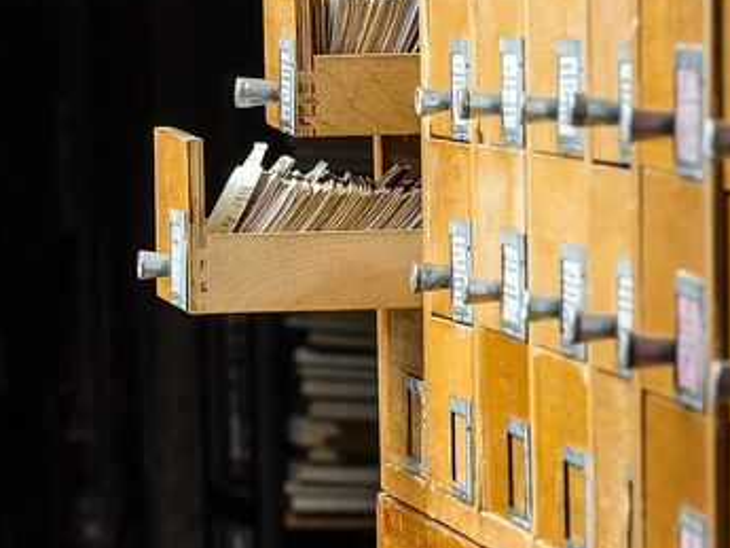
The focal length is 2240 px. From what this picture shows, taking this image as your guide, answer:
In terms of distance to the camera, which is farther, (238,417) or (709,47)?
(238,417)

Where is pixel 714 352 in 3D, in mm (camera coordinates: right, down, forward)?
(382, 86, 2446)

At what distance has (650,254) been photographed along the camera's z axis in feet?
8.64

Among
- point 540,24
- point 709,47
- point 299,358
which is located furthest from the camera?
point 299,358

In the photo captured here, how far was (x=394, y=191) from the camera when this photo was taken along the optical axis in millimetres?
3577

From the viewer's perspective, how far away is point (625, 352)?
2551mm

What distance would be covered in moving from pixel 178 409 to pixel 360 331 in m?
0.67

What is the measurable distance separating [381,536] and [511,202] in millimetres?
911

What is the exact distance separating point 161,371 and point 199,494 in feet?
1.07

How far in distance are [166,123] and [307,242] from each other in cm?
226

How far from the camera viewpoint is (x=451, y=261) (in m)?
3.33

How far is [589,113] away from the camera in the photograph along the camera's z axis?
2.66m

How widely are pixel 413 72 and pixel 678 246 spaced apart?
106cm

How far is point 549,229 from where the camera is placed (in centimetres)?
296

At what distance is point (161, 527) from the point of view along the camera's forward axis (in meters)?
5.78

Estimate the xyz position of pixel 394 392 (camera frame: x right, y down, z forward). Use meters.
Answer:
(0.05, 0.20, 3.81)

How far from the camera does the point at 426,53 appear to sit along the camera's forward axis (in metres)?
3.39

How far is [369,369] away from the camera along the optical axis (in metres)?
5.25

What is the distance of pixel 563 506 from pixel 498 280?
343 millimetres

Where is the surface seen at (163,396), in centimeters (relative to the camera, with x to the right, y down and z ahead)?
(-51, 31, 572)

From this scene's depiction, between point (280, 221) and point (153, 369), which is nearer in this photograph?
point (280, 221)

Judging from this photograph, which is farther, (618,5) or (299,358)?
(299,358)

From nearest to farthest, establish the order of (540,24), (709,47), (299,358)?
(709,47) → (540,24) → (299,358)
